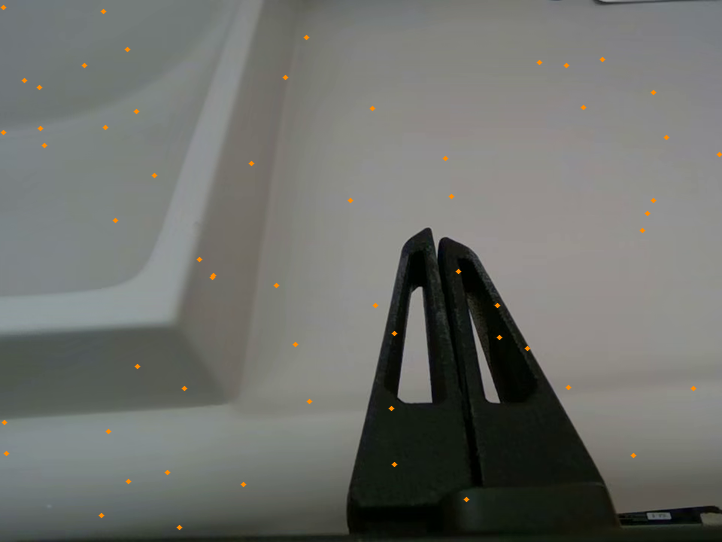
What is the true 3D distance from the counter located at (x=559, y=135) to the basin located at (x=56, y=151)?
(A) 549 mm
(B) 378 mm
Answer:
B
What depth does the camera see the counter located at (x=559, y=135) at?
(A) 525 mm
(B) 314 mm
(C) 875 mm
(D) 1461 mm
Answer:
B
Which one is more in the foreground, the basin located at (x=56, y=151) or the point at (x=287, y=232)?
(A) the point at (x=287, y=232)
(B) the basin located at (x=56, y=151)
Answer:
A
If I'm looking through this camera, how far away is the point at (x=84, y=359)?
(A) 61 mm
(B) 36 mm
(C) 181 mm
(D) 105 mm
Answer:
C
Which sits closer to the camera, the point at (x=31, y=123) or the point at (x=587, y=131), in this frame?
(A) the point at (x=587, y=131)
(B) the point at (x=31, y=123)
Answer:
A
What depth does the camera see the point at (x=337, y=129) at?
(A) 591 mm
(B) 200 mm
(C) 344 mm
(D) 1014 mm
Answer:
C
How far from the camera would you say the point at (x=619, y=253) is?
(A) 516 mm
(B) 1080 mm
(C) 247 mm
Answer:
C
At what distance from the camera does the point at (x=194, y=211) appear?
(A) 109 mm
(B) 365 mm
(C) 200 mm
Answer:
C
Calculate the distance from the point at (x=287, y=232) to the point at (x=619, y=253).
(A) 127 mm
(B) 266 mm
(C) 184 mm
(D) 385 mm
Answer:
C
